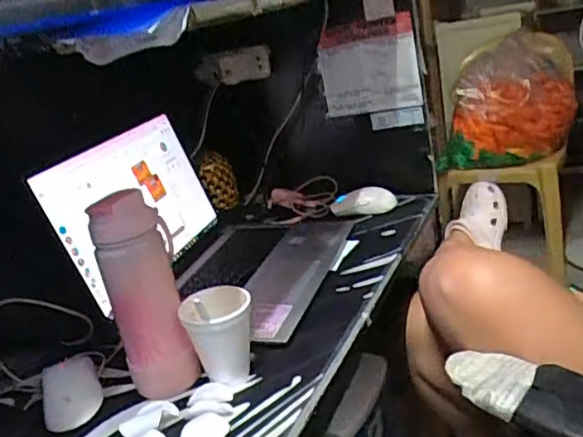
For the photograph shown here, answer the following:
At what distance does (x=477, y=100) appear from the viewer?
1.842 m

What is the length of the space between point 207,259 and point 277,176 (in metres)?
0.295

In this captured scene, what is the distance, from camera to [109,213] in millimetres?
582

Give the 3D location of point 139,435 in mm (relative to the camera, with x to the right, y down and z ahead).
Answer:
(-152, 217, 585)

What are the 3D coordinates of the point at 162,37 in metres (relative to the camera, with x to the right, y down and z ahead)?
(-0.110, -0.155, 0.501)

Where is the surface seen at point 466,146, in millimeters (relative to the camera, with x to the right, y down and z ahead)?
(552, -226, 1878)

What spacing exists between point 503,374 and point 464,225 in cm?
46.7

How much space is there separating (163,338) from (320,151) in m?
0.612

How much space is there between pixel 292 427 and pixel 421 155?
0.682m

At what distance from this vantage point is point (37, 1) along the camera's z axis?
649mm

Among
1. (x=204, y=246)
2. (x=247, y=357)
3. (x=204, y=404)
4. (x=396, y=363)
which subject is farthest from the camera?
(x=396, y=363)

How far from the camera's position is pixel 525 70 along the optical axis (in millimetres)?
1873

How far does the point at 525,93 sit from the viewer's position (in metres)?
1.848

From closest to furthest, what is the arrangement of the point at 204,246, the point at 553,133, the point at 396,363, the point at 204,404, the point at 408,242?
1. the point at 204,404
2. the point at 408,242
3. the point at 204,246
4. the point at 396,363
5. the point at 553,133

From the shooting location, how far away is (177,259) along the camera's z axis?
3.137ft

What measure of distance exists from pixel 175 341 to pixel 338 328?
19.3 centimetres

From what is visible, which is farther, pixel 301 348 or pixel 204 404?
pixel 301 348

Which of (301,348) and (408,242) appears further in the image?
(408,242)

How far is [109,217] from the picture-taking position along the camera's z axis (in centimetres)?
58.2

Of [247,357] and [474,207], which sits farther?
[474,207]

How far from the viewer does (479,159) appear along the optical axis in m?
1.893

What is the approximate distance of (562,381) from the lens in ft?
1.918

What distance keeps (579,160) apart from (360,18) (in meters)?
1.765
